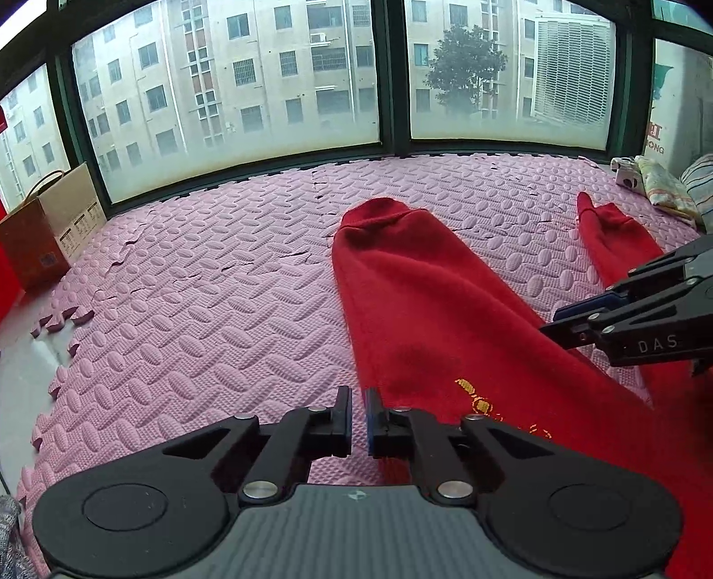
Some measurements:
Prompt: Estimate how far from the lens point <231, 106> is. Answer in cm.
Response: 50.4 cm

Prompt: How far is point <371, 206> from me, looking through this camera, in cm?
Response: 32.3 cm

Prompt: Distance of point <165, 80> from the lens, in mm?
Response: 438 mm

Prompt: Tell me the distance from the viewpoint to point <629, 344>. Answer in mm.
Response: 113 mm

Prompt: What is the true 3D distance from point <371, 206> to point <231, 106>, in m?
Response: 0.390 m

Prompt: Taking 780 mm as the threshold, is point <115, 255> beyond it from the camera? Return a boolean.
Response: false

